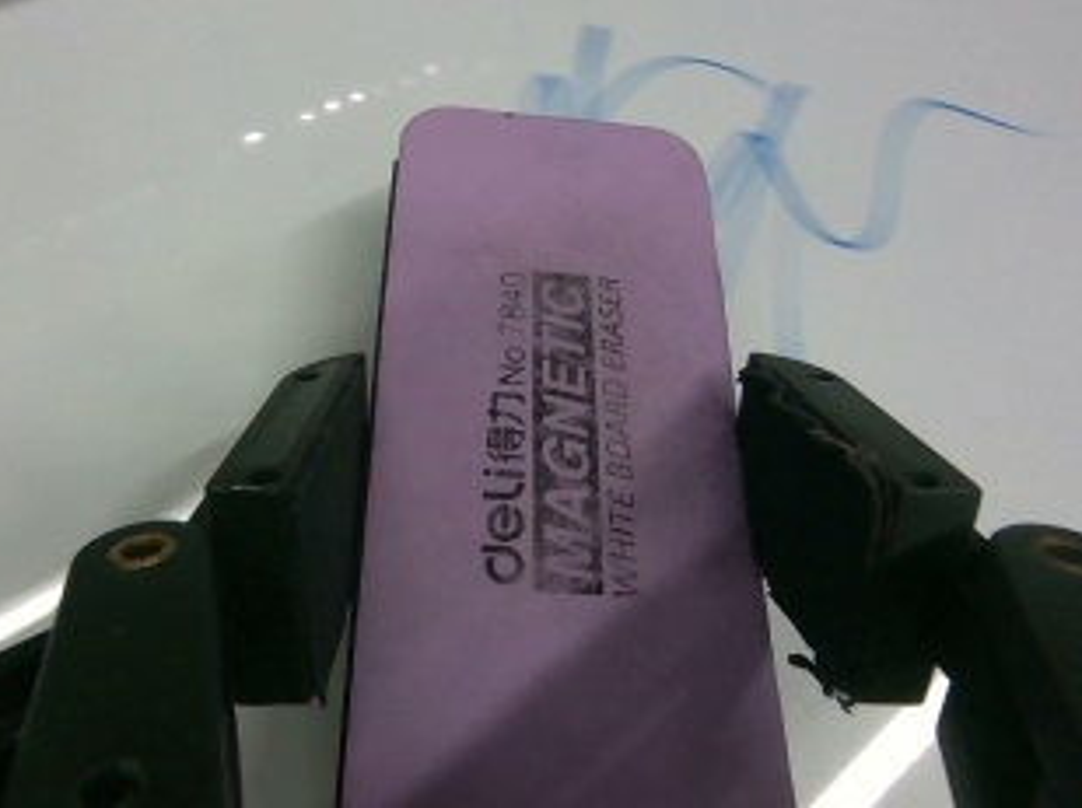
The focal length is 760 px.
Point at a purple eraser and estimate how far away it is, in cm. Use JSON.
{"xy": [562, 683], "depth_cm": 7.8}
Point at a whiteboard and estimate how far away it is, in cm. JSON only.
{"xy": [64, 187], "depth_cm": 14.3}
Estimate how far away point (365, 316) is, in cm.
13.8
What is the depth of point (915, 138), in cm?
17.6
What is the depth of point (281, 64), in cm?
16.3
